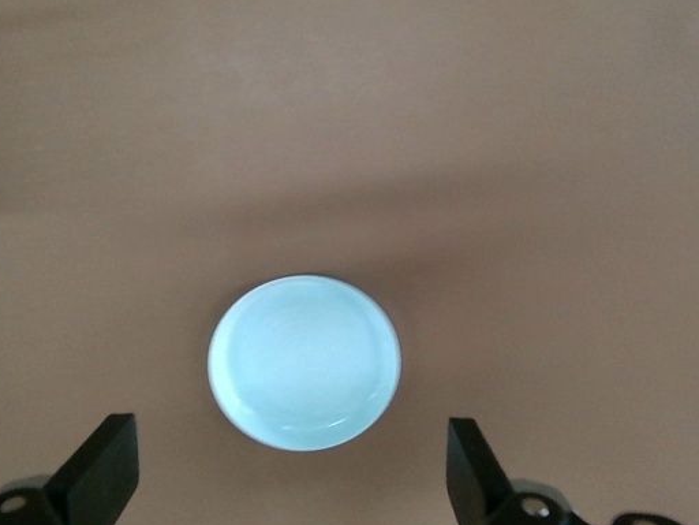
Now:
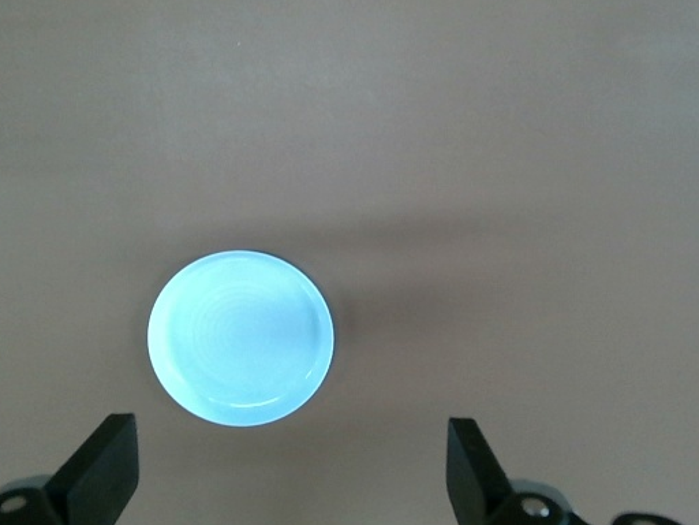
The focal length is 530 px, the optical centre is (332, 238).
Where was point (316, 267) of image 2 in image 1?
[376, 285]
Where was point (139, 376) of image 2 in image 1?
[204, 406]
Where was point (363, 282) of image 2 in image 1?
[426, 297]
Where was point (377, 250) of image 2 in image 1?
[439, 265]
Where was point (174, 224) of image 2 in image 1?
[229, 252]
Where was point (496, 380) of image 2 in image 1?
[568, 388]
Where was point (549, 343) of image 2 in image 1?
[622, 348]
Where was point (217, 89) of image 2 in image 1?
[264, 110]
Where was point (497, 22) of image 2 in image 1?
[555, 16]
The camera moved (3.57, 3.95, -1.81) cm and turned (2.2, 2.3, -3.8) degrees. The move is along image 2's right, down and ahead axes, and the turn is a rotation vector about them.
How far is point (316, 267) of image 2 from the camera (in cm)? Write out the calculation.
Same point in image 1: (376, 285)
Lens distortion: small
With the camera's turn undone = (376, 285) rotated by (-2.2, -2.3, 3.8) degrees = (351, 308)
Disparity in y = 308 - 267 = 41 px
Pixels from centre = 308 - 238 = 70 px
Depth = (focal length × move down - pixels from centre × move ahead) / disparity = (530 × 3.95 - 70 × (-1.81)) / 41 = (2093.5 - (-126.7)) / 41 = 2220.2 / 41 = 54.2 cm
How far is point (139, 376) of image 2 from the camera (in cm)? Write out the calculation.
Same point in image 1: (204, 406)
Lens distortion: small
With the camera's turn undone = (204, 406) rotated by (-2.2, -2.3, 3.8) degrees = (168, 421)
Disparity in y = 421 - 376 = 45 px
Pixels from centre = 421 - 238 = 183 px
Depth = (focal length × move down - pixels from centre × move ahead) / disparity = (530 × 3.95 - 183 × (-1.81)) / 45 = (2093.5 - (-331.23)) / 45 = 2424.73 / 45 = 53.9 cm
